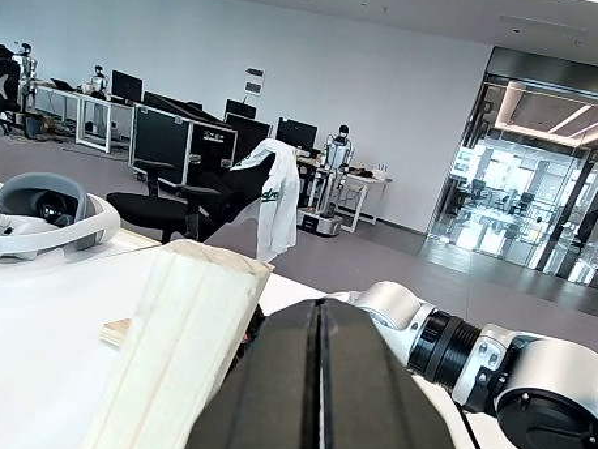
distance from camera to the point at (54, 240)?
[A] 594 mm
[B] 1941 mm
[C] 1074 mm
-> [A] 594 mm
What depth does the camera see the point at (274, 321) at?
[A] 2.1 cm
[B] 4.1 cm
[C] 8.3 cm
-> [C] 8.3 cm
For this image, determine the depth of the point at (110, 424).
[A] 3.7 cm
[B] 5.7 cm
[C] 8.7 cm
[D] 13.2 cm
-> [D] 13.2 cm
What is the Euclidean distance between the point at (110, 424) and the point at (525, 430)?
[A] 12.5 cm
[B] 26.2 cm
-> [B] 26.2 cm
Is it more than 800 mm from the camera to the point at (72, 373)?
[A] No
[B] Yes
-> [A] No
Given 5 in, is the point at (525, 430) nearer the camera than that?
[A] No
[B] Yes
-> [A] No
